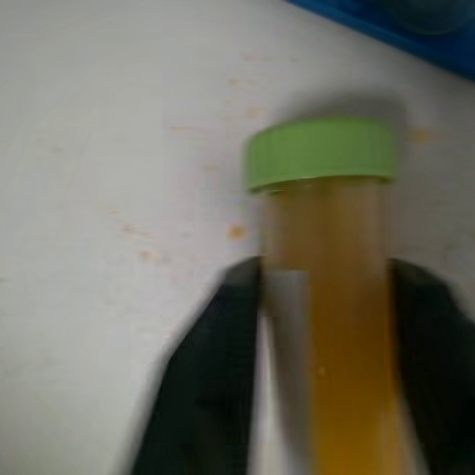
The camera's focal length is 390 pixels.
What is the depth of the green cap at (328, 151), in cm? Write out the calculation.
Actual size ≈ 3.4 cm
Endpoints: (244, 158), (393, 147)
Size in the image = √((393 - 244)² + (158 - 147)²) = 149 px
Depth = focal length · actual size / size in the image = 390 · 3.4 / 149 = 8.9 cm
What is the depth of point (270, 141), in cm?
8.6
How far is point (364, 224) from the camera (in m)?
0.085
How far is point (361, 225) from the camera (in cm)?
8.4
